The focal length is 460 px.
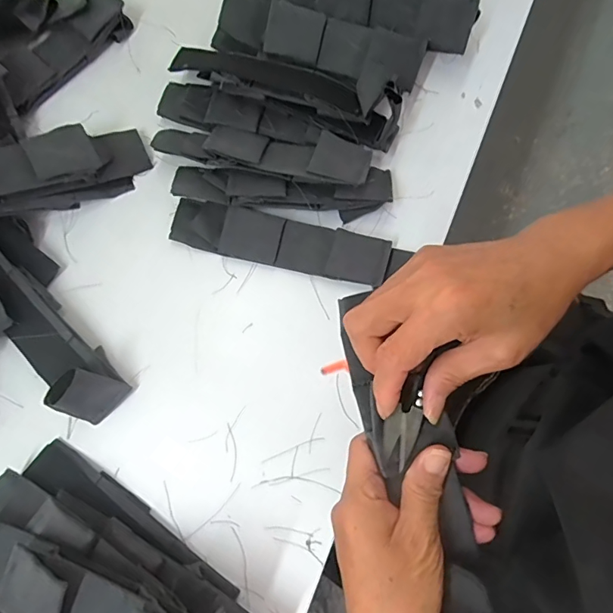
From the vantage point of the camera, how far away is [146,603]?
0.299 meters

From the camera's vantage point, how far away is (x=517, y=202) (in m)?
1.240

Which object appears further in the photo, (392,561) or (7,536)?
(7,536)

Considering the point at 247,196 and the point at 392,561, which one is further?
the point at 247,196

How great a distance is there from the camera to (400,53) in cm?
43.4

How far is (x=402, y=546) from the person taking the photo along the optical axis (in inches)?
9.07

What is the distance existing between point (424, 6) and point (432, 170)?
152 millimetres

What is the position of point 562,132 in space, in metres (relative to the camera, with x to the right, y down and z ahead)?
(0.730, -0.497, 1.320)

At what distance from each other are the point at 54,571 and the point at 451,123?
0.494 meters

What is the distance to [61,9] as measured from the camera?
47.1cm

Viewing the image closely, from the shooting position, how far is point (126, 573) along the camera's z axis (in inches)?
12.81

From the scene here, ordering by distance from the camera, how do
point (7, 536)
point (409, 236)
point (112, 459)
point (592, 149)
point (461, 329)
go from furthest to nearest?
point (592, 149)
point (409, 236)
point (112, 459)
point (7, 536)
point (461, 329)

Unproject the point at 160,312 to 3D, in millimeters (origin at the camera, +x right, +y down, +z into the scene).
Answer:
(-132, 6, 421)

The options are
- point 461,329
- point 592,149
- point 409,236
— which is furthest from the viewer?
point 592,149

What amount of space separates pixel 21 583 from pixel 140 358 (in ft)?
0.582

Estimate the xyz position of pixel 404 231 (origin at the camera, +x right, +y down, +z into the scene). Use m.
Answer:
(0.092, -0.070, 0.436)

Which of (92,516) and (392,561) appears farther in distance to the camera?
(92,516)

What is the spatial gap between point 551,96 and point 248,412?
1.496 metres

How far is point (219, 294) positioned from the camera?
1.389 feet

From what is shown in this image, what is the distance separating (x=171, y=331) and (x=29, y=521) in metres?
0.177

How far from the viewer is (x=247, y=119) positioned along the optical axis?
442 mm

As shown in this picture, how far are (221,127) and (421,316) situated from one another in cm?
31.2

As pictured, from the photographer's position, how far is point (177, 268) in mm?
428
